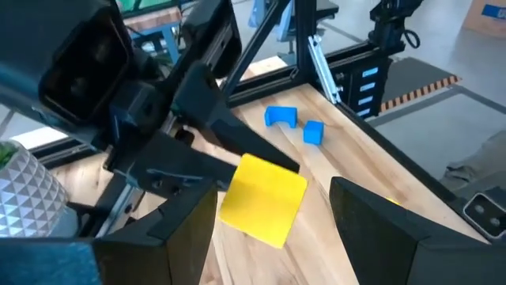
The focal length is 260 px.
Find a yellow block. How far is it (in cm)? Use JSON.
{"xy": [262, 199], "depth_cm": 10.3}
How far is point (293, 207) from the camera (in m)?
0.100
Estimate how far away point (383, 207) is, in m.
0.078
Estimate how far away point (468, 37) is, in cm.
239.9
